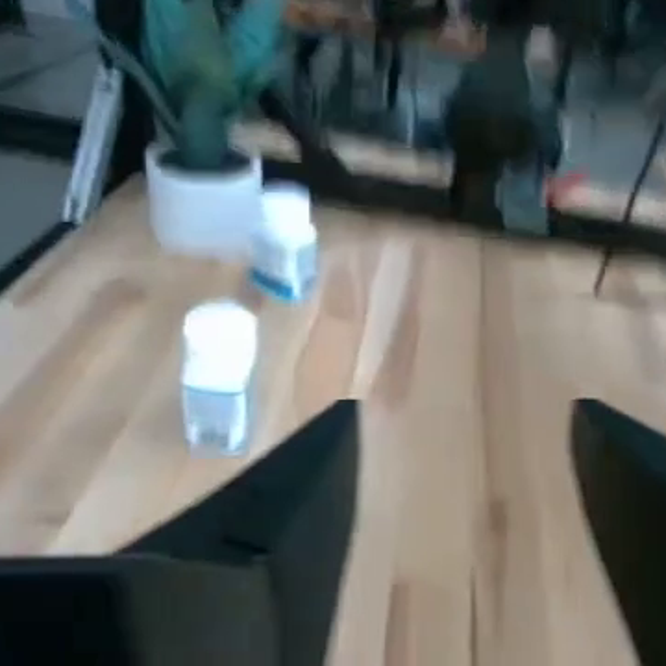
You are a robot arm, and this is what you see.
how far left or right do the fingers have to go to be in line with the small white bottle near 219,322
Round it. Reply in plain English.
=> Seen from the wrist camera, the small white bottle near 219,322 is offset from the fingertips by 0.13 m left.
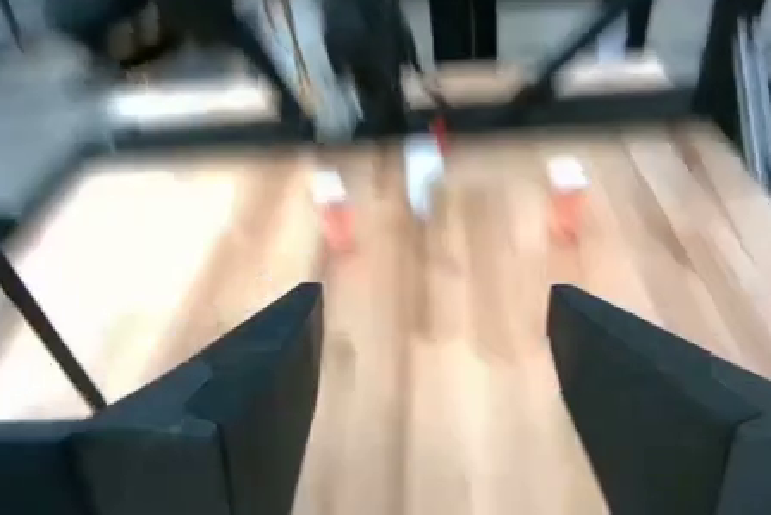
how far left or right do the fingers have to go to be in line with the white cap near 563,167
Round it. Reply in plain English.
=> Seen from the wrist camera, the white cap near 563,167 is offset from the fingertips by 0.13 m right.
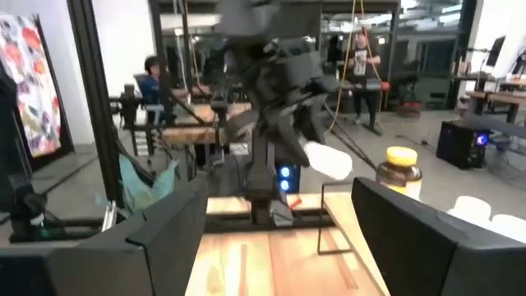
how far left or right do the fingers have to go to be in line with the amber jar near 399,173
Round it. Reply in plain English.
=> Seen from the wrist camera, the amber jar near 399,173 is offset from the fingertips by 0.22 m right.
